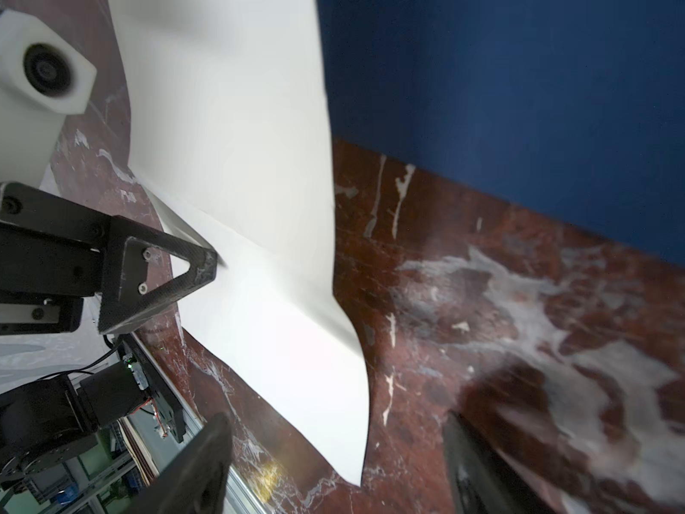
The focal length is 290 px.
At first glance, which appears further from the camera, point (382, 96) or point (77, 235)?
point (77, 235)

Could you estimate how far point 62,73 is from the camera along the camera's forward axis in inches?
5.67

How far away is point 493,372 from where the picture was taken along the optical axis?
8.7cm

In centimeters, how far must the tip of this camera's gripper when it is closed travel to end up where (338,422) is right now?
5.7

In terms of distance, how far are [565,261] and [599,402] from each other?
35mm

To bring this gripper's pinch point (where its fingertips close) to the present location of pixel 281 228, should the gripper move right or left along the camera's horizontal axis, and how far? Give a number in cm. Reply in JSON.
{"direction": "left", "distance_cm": 2.6}

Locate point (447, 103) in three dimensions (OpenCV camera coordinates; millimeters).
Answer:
(26, -36, 73)

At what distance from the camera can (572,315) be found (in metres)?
0.071

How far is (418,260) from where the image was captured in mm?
92

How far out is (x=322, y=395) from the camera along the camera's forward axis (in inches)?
5.79

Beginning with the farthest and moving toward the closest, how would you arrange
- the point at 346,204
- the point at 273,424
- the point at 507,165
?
the point at 273,424 > the point at 346,204 > the point at 507,165

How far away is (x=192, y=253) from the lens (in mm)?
160

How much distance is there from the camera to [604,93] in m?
0.056

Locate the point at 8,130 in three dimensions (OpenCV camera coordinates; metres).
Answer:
(-0.160, -0.056, 0.134)

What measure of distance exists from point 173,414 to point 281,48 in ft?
1.241

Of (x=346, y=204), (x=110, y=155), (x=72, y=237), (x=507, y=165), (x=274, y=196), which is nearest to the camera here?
(x=507, y=165)

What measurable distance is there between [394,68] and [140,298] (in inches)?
6.64

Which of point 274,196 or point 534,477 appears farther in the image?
point 274,196

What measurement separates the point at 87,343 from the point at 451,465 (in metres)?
0.798

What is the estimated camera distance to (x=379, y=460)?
0.437ft

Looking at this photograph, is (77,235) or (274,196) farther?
(77,235)

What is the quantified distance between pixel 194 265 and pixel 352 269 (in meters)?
0.100

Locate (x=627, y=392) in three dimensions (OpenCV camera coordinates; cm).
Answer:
(6.6, 2.9, 6.9)

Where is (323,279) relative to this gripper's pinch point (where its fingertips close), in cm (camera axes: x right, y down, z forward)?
(-0.6, -4.2, 2.7)

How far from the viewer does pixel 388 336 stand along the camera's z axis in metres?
0.109

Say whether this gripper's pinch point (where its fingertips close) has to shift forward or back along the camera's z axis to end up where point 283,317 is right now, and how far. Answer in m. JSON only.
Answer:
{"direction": "forward", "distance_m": 0.055}

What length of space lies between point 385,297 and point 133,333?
0.430m
